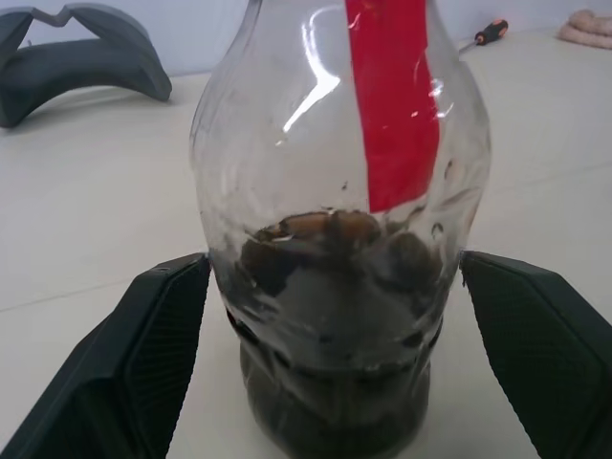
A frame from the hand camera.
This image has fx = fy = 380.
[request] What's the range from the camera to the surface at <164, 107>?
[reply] 39.6 cm
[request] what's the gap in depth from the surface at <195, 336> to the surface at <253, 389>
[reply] 2.4 cm
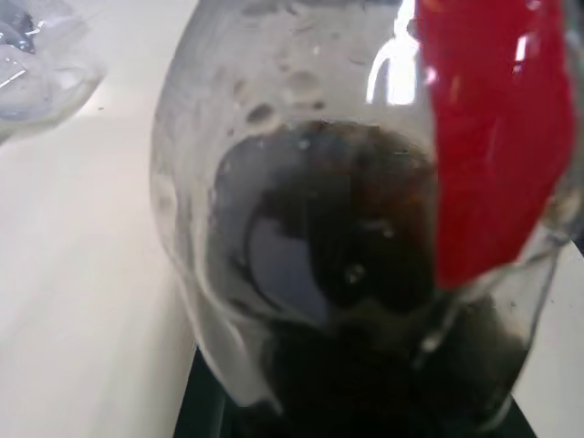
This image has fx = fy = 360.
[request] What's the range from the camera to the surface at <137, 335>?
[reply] 13.6 cm
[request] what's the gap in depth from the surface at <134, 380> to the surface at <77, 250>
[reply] 4.1 cm
